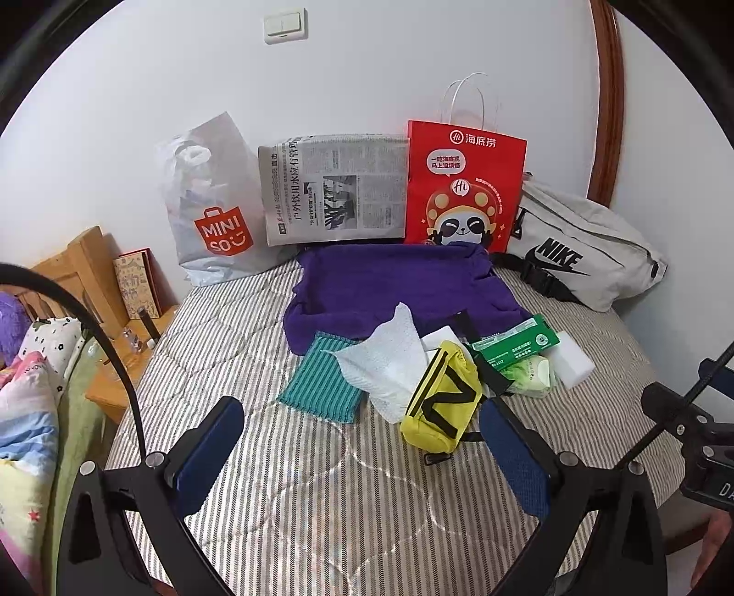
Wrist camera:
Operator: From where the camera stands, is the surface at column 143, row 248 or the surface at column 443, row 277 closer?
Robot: the surface at column 443, row 277
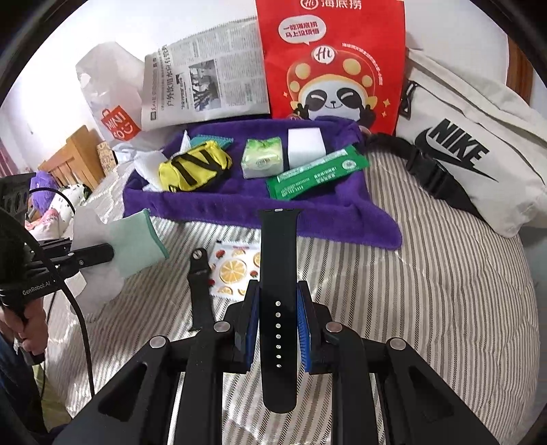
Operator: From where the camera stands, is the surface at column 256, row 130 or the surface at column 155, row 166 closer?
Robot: the surface at column 155, row 166
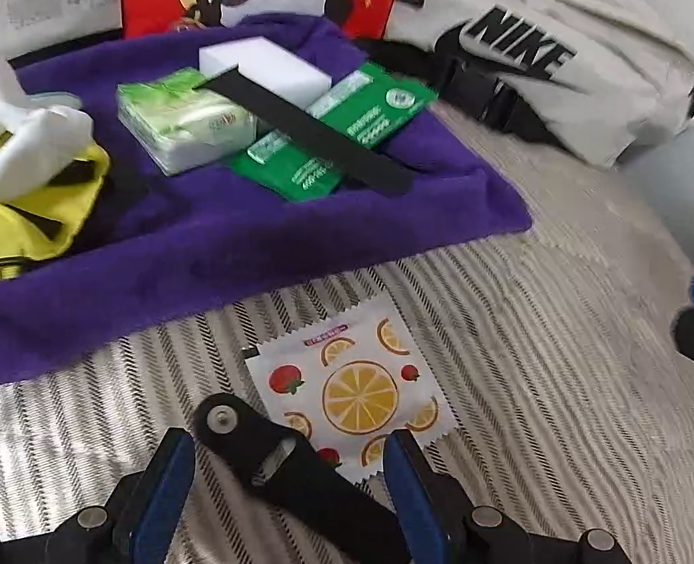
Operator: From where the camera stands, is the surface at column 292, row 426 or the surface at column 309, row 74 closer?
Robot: the surface at column 292, row 426
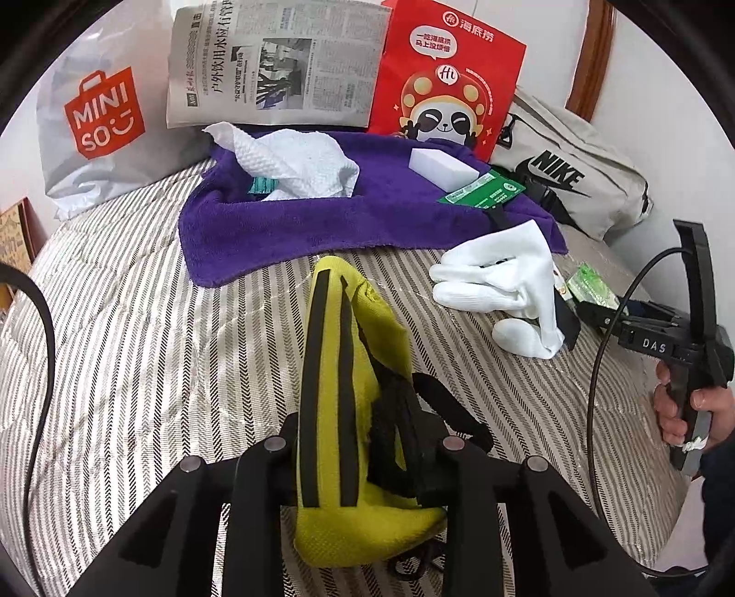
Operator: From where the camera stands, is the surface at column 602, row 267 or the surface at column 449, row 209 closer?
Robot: the surface at column 449, row 209
